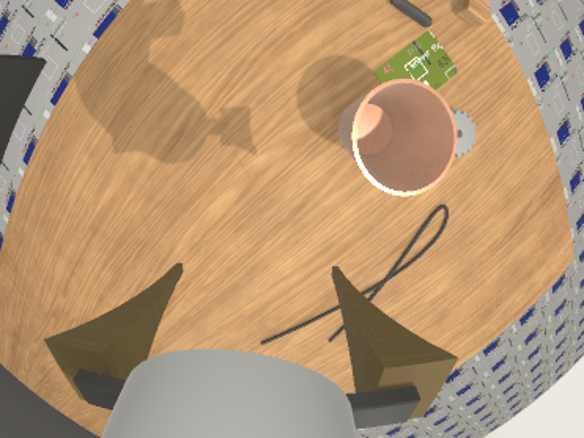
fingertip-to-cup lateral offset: 4.9 inches to the right
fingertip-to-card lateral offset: 5.9 inches to the right
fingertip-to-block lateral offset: 8.0 inches to the right
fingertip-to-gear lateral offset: 8.0 inches to the right
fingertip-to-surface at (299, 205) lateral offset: 1.3 inches to the right
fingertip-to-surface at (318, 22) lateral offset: 1.9 inches to the right
